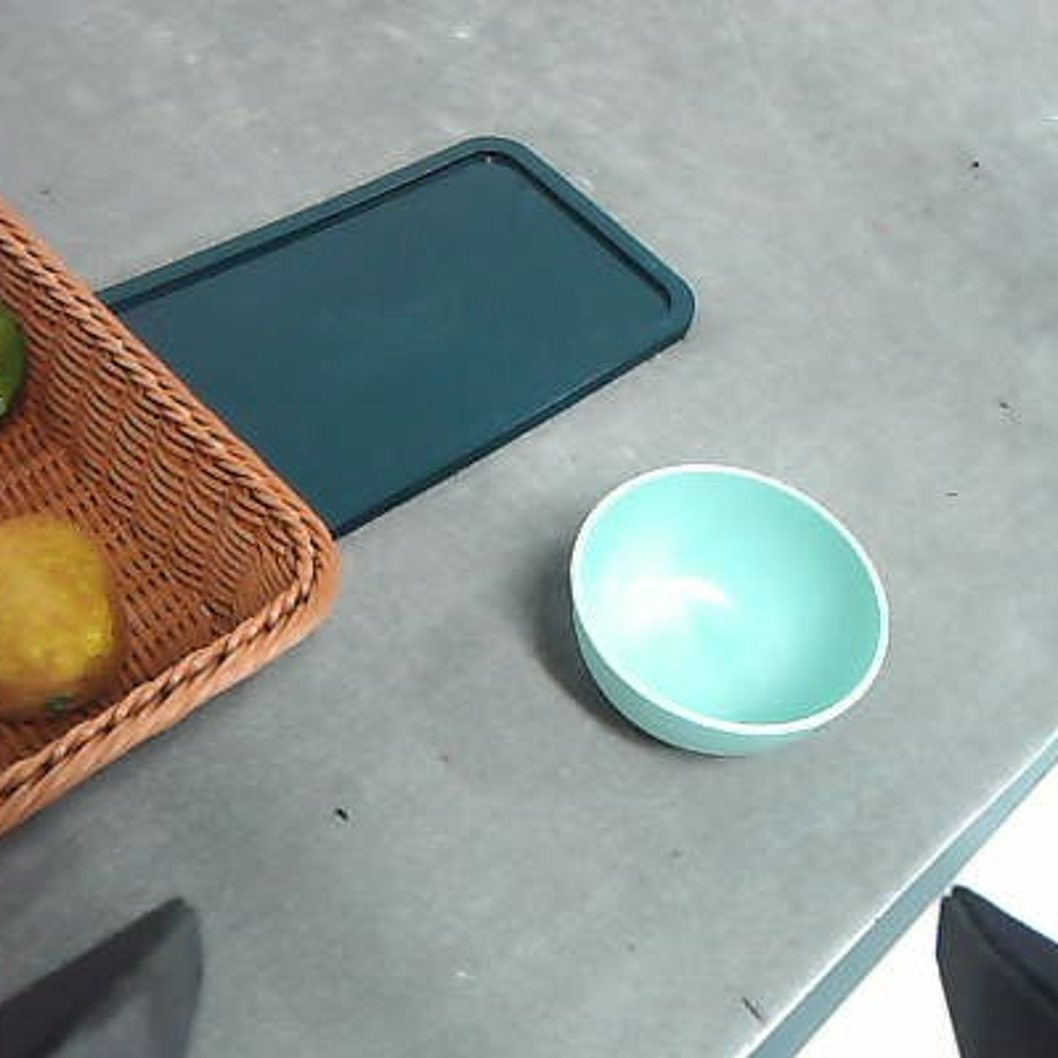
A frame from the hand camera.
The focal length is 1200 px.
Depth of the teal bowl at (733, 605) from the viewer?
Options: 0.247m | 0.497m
0.497m
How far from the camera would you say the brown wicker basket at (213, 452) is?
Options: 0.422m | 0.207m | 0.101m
0.422m
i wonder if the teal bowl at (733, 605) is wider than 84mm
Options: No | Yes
Yes
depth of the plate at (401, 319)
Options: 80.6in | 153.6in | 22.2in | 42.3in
22.2in
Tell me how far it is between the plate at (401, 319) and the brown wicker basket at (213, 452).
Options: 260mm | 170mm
170mm
